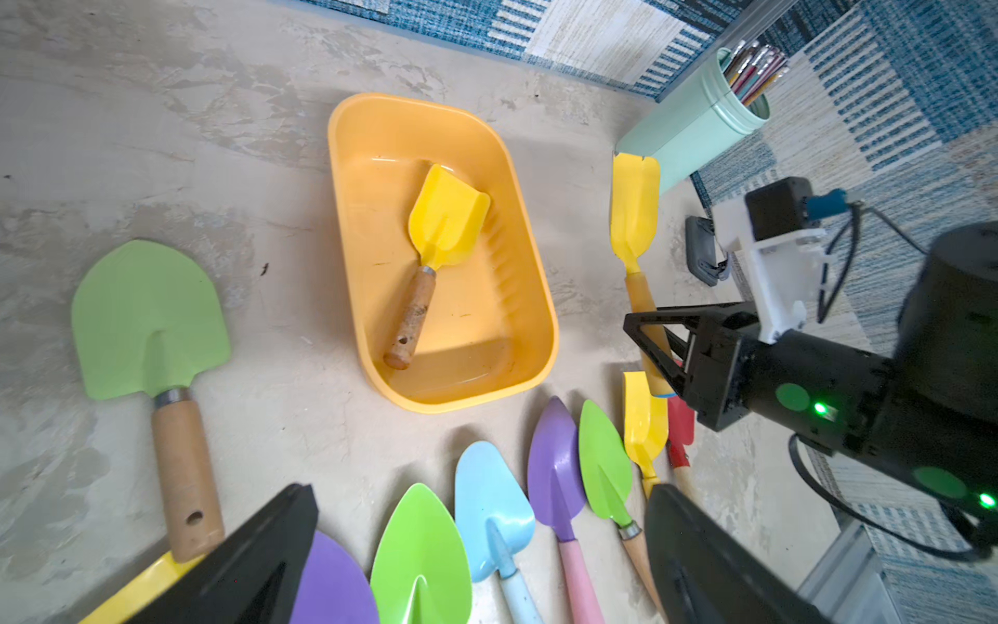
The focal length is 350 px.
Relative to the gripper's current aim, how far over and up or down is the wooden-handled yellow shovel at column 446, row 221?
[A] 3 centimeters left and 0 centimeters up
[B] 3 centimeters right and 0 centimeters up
A

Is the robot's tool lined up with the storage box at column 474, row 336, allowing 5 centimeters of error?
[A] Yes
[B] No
B

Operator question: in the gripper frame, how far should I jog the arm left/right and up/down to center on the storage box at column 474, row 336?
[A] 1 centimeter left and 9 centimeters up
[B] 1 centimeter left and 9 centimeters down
B

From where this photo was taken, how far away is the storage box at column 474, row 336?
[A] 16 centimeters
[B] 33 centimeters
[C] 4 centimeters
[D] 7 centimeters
B

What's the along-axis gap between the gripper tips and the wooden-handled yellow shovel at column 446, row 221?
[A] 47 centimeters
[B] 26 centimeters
B

